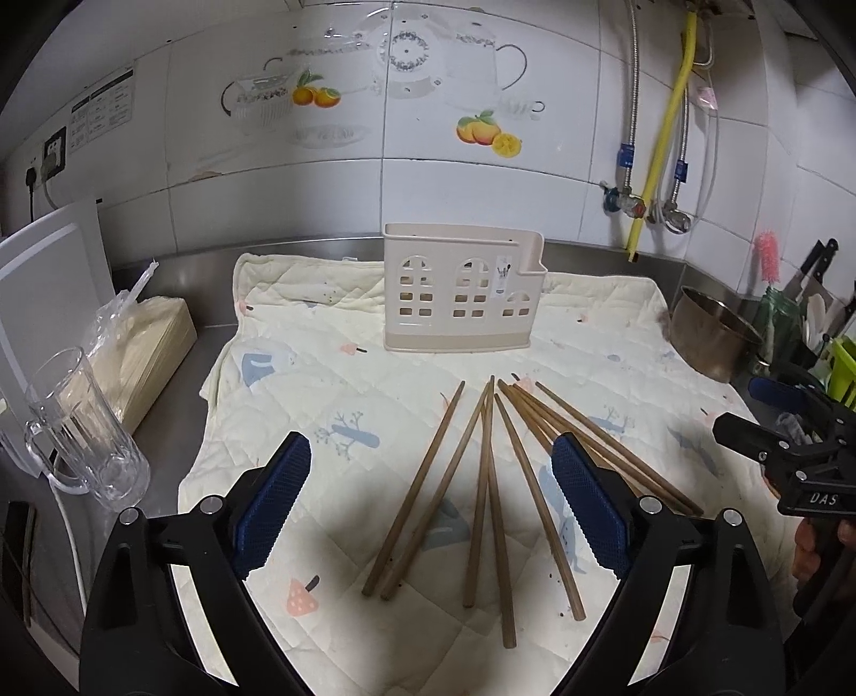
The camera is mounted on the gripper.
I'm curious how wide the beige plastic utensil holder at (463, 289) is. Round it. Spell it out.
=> seven inches
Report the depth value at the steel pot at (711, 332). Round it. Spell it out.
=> fourteen inches
